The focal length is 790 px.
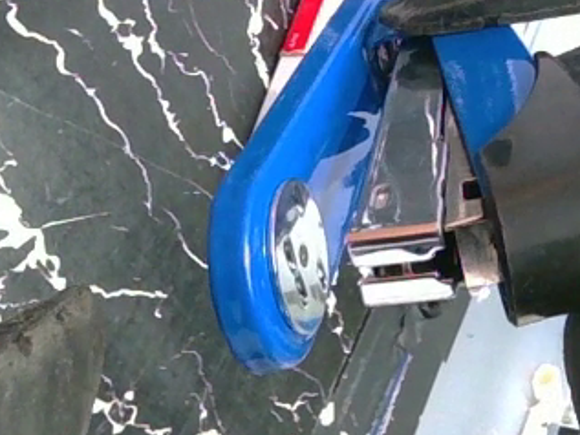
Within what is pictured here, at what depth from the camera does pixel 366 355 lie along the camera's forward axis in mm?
506

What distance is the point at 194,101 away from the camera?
349 mm

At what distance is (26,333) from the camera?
115mm

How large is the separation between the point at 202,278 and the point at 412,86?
0.207 metres

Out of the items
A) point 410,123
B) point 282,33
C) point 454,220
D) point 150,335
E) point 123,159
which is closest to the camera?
point 454,220

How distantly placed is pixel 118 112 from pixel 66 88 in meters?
0.026

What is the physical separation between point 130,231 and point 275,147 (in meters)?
0.189

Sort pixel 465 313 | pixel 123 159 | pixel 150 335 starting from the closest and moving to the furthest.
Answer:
pixel 123 159
pixel 150 335
pixel 465 313

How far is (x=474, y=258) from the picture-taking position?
12.9 centimetres

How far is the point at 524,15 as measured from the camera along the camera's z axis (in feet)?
0.603

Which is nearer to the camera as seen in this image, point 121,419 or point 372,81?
point 372,81

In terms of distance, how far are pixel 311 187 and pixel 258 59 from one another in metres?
0.238

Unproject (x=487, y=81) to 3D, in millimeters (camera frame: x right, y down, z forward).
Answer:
(42, -29, 165)

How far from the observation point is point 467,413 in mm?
659

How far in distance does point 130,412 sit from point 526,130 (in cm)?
24.4

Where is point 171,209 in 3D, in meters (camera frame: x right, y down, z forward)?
(-0.050, -0.004, 0.343)

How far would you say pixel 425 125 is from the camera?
0.527 feet

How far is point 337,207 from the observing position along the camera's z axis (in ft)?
0.537

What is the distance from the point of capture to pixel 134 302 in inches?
13.00

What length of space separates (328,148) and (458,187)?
36 millimetres

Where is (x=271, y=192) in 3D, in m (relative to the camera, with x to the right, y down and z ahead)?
(-0.003, -0.004, 0.141)

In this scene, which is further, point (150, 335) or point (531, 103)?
point (150, 335)
